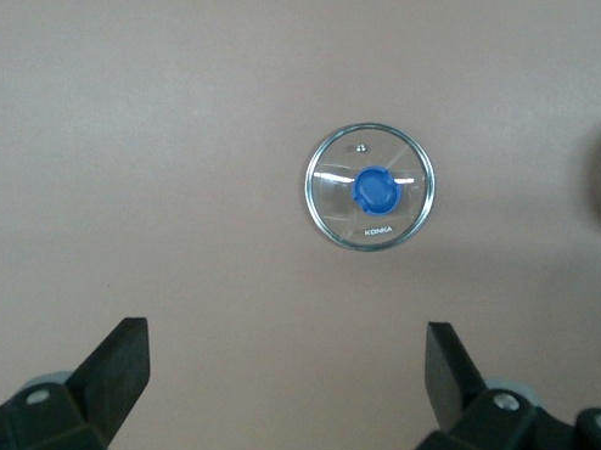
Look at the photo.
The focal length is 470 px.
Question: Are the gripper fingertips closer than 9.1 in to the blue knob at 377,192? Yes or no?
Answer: No.

